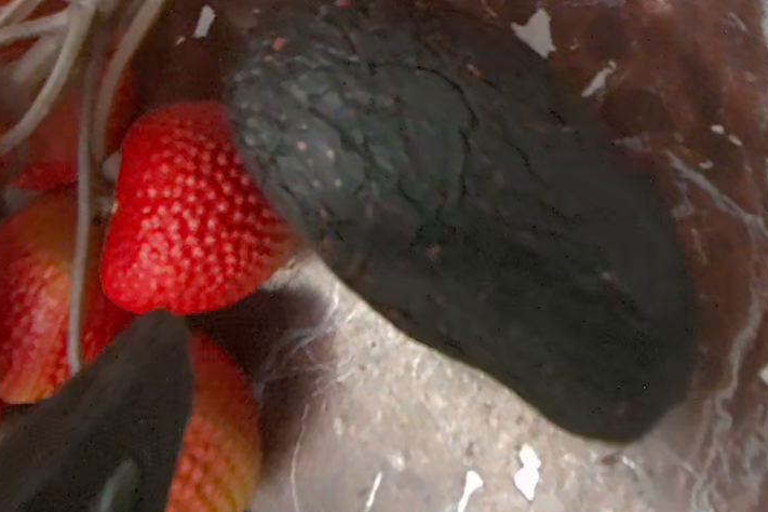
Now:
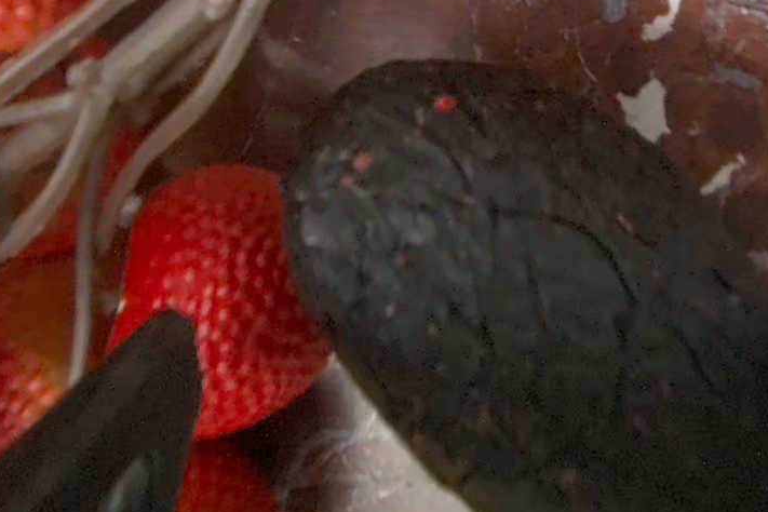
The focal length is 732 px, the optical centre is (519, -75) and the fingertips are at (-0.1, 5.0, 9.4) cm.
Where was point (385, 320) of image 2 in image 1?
[299, 156]
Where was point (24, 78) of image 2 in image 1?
[32, 1]
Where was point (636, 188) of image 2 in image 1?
[489, 52]
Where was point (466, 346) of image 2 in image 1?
[353, 162]
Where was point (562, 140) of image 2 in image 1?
[432, 22]
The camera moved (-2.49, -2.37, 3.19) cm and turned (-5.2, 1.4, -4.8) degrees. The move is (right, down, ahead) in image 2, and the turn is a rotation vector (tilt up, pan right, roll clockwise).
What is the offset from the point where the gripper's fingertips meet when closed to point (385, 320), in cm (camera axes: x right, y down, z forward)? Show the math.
Match in image 1: (299, 156)
Lens distortion: small
Corrected for the turn = (299, 156) rotated by (5.2, -1.4, 4.8) degrees = (269, 67)
Parallax in y = 67 - 320 = -253 px
Pixels from centre = 67 - (-75) = 142 px
Depth = (focal length × move down - pixels from centre × move ahead) / parallax = (732 × (-2.37) - 142 × 3.19) / (-253) = (-1734.84 - 452.98) / (-253) = -2187.82 / (-253) = 8.6 cm
Right of the camera ≈ -1.6 cm
Down from the camera ≈ 4.3 cm
Offset = (right, down, depth) - fingertips = (-1.6, 4.3, 8.6) - (-0.1, 5.0, 9.4) = (-1.5, -0.7, -0.8) cm
Between the fingers? yes
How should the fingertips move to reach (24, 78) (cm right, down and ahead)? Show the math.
Match in image 1: (32, 1)
Lens distortion: small
Corrected for the turn = (32, 1) rotated by (5.2, -1.4, 4.8) degrees = (5, -107)
Parallax in y = -107 - 78 = -185 px
Pixels from centre = -107 - (-75) = -32 px
Depth = (focal length × move down - pixels from centre × move ahead) / parallax = (732 × (-2.37) - (-32) × 3.19) / (-185) = (-1734.84 - (-102.08)) / (-185) = -1632.76 / (-185) = 8.8 cm
Right of the camera = (x - centre x) × depth / focal length = (24 - 519) × 8.8 / 732 = -6.0 cm
Down from the camera = (y - centre y) × depth / focal length = (78 - (-75)) × 8.8 / 732 = 1.8 cm
Offset = (right, down, depth) - fingertips = (-6.0, 1.8, 8.8) - (-0.1, 5.0, 9.4) = (-5.9, -3.2, -0.6) cm
Between the fingers? no
